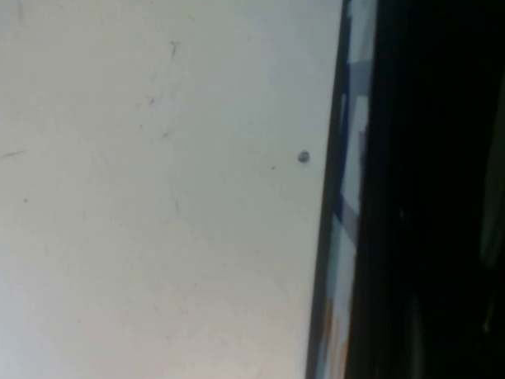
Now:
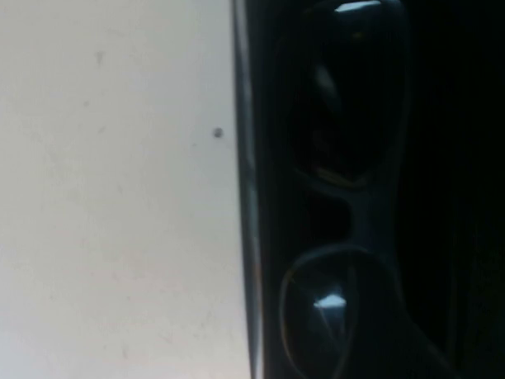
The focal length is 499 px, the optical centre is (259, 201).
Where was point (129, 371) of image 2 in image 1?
out of view
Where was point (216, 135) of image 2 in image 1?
[301, 159]
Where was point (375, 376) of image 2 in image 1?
on the gripper
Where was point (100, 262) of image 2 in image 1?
[140, 287]
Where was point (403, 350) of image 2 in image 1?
on the gripper
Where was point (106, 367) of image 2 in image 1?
out of view
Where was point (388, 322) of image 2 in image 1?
on the gripper
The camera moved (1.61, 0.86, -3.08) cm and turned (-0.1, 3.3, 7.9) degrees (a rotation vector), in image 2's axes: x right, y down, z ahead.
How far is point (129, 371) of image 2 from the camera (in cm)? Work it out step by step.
Match in image 1: out of view, so can't triangulate
Estimated depth ≈ 18.0 cm
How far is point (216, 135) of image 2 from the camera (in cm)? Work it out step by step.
Match in image 1: (301, 159)
Lens distortion: small
Corrected for the turn = (301, 159) rotated by (0.1, -3.3, -7.9) degrees = (266, 155)
Disparity in x = 266 − 216 = 50 px
Pixels from centre = 266 − 259 = 7 px
Depth = (focal length × move right − pixels from centre × move ahead) ÷ disparity = (499 × 1.61 − 7 × (-3.08)) ÷ 50 = (803.39 − (-21.56)) ÷ 50 = 824.95 ÷ 50 = 16.5 cm
